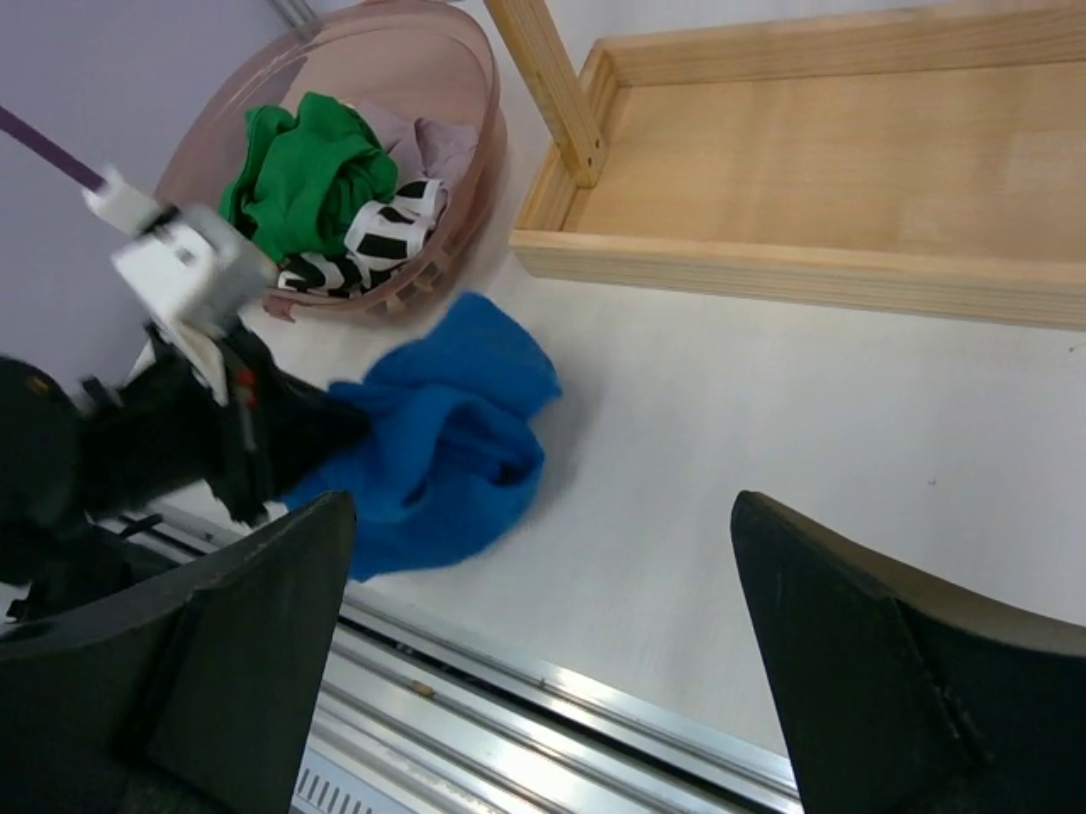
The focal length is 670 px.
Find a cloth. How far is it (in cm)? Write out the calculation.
Pixel: (443, 473)
Opposite edges: (367, 375), (506, 528)
Apparent size = √((506 - 367)² + (528 - 375)²) = 207 px
Actual size ≈ 13.9 cm
Depth = focal length · actual size / apparent size = 670 · 13.9 / 207 = 45.0 cm
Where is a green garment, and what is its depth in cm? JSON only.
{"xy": [318, 165], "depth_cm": 56.6}
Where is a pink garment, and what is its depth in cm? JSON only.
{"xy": [428, 148], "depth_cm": 69.6}
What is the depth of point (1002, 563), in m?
0.387
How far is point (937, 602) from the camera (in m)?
0.082
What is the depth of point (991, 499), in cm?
40.1
